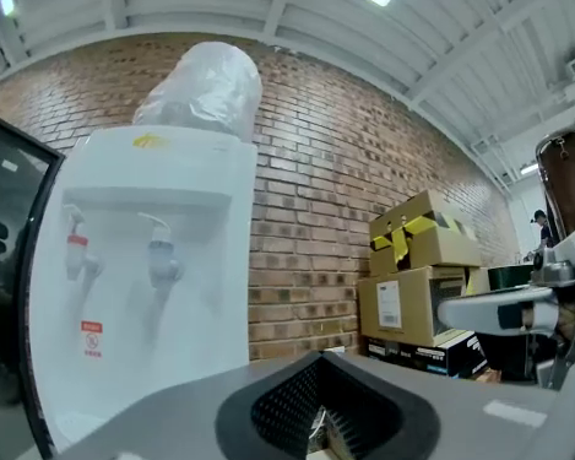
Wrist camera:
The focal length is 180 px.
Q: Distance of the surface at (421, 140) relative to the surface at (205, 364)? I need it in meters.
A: 2.039m.
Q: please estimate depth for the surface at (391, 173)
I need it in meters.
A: 1.039m.
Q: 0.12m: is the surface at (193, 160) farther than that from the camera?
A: Yes.
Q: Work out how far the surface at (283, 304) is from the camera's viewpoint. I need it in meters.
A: 0.607m.
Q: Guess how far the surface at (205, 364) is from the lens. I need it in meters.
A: 0.177m.
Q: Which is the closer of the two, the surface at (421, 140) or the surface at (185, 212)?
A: The surface at (185, 212).
